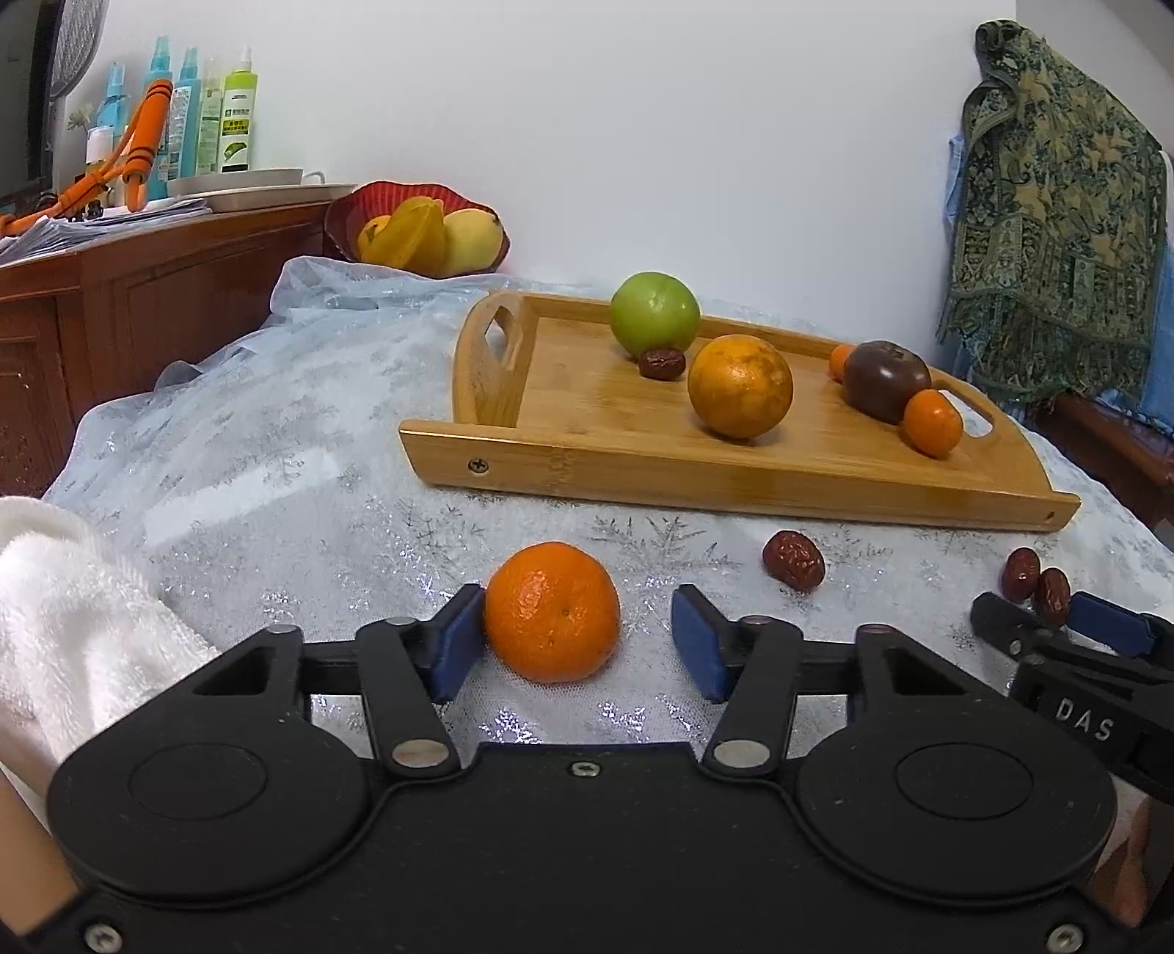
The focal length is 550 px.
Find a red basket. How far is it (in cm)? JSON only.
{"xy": [348, 213], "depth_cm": 56.9}
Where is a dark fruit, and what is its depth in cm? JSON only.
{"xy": [882, 372], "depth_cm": 32.5}
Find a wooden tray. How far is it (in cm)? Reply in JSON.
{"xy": [560, 415], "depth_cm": 27.7}
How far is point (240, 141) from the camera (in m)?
0.51
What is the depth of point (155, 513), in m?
0.19
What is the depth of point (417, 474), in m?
0.22
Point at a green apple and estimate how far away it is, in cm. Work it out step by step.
Pixel: (654, 310)
Edge pixels: (611, 319), (698, 306)
Size in pixels = √((698 - 611)² + (319 - 306)²) = 88 px
True size ≈ 5.8 cm
Distance = focal length × true size / size in pixels = 550 × 5.8 / 88 = 36.2 cm
